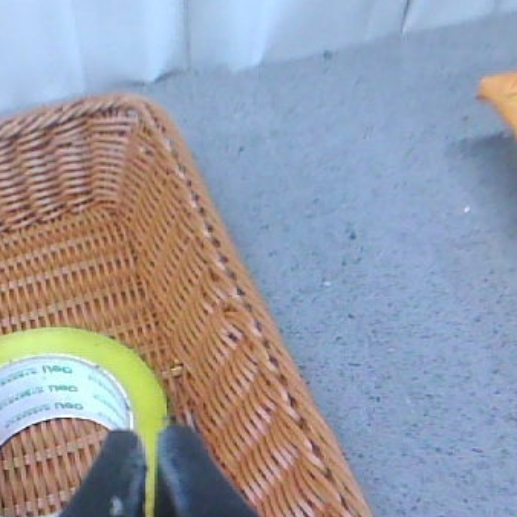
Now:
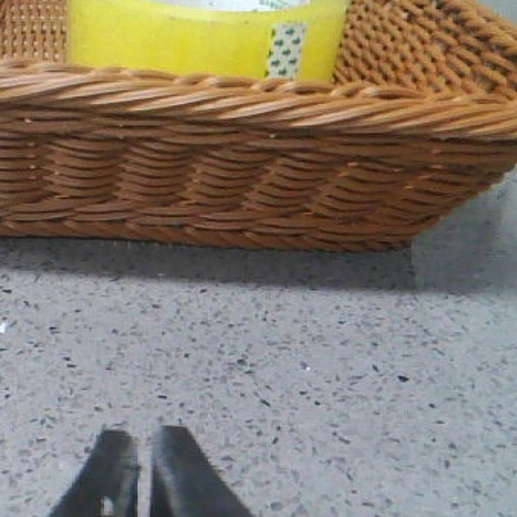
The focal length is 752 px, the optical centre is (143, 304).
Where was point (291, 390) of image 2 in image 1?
out of view
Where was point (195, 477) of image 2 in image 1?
on the gripper
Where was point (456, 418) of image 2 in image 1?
out of view
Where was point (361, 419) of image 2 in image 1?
out of view
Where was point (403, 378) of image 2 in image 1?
out of view
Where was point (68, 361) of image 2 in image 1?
out of view
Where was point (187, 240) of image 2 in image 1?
out of view
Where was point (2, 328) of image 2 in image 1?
out of view
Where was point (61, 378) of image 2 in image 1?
out of view
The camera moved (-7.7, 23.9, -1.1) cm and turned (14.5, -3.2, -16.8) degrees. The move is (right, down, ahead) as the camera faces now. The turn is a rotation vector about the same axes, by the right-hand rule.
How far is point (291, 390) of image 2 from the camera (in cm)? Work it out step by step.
Match in image 1: out of view, so can't triangulate
Depth by eye ≈ 20.4 cm
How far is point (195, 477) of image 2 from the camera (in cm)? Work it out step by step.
Match in image 1: it moves with the camera, so can't triangulate
Depth by eye ≈ 9.3 cm
